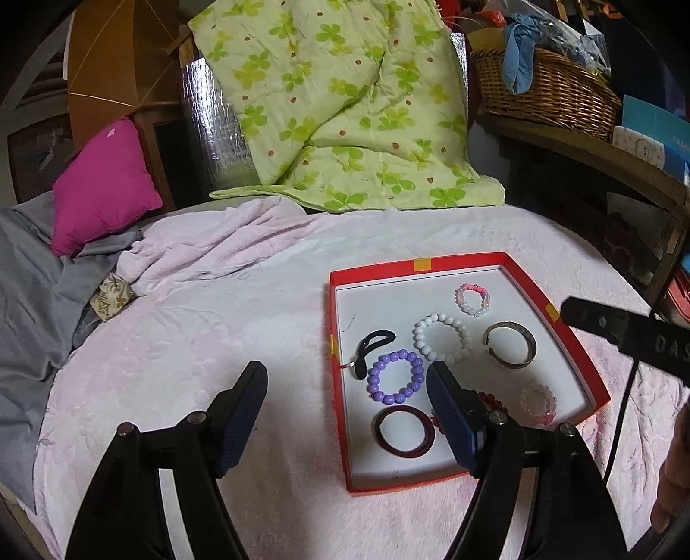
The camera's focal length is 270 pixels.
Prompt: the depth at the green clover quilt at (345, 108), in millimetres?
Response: 682 millimetres

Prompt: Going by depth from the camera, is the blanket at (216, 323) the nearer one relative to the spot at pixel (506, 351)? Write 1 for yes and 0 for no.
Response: 0

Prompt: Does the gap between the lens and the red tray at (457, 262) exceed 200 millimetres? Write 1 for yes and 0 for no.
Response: 1

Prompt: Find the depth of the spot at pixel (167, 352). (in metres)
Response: 0.303 metres

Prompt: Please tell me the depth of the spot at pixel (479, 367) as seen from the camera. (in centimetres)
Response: 23.4 centimetres

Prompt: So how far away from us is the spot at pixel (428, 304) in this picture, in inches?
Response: 12.2 inches

